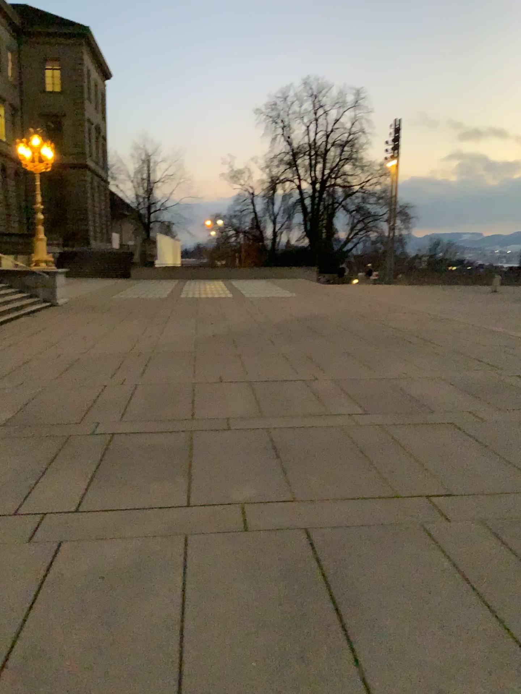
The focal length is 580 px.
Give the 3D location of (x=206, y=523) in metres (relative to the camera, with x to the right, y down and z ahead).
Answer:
(-0.34, 1.17, 3.68)

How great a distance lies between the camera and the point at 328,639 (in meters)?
2.55

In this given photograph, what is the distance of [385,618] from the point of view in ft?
8.88

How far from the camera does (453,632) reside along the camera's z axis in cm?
261

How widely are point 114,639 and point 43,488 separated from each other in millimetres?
1922

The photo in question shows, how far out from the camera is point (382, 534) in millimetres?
3508

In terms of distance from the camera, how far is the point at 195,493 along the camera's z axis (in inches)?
163

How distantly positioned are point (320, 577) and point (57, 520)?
5.72ft

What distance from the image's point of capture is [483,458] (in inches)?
189

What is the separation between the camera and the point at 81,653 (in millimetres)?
2459

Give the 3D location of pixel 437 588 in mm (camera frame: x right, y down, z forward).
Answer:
(907, 1273, 2949)

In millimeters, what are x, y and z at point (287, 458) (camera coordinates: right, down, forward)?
(238, 1002, 4863)

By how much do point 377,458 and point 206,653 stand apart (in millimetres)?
2697

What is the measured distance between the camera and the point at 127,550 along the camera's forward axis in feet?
10.9

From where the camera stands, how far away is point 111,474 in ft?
14.7
